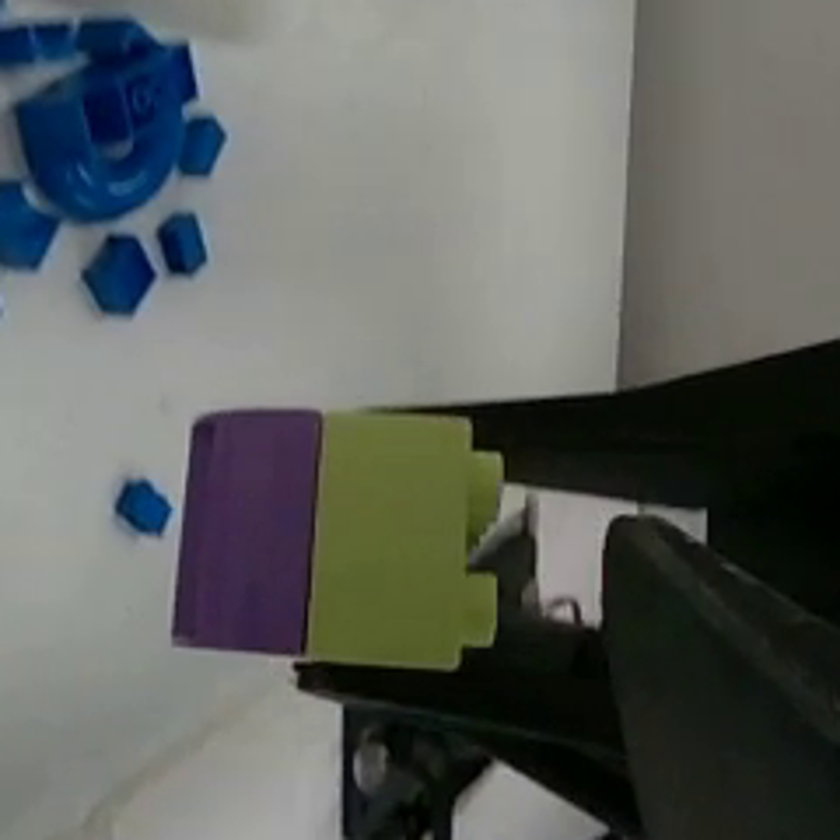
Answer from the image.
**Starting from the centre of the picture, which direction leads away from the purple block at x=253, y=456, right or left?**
right

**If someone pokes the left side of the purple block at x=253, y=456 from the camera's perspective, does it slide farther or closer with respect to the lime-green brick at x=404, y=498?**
closer

